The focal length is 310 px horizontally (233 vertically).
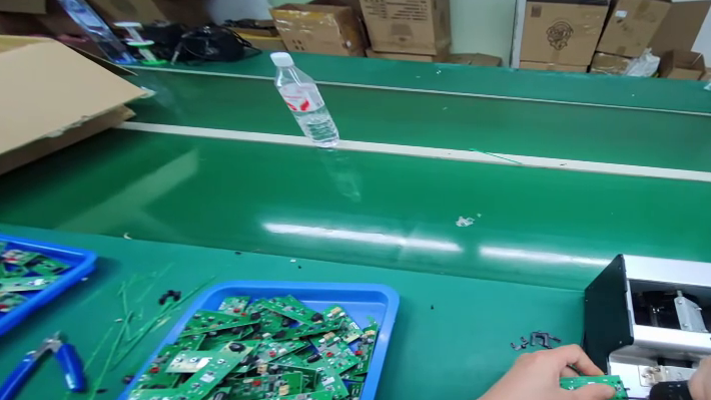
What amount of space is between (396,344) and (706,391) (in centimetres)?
35.2

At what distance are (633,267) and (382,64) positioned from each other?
4.483 feet

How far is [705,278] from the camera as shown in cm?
19.8

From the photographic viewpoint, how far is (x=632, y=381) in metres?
0.20

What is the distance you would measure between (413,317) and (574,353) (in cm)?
22.9

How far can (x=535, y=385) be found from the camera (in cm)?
19.7

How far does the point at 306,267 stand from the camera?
543 mm

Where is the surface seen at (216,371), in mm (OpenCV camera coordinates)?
(-141, 236, 368)

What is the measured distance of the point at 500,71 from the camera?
3.881 ft

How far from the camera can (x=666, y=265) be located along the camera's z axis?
0.23 m

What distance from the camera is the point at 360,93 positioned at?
52.12 inches

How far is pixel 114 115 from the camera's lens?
1.13 meters

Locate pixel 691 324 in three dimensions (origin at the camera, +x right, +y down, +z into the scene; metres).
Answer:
(0.298, 0.146, 0.183)

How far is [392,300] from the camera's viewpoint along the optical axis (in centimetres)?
40.5

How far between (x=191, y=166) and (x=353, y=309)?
0.89 m

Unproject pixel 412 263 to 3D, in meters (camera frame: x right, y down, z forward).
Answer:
(0.082, 0.131, 0.501)
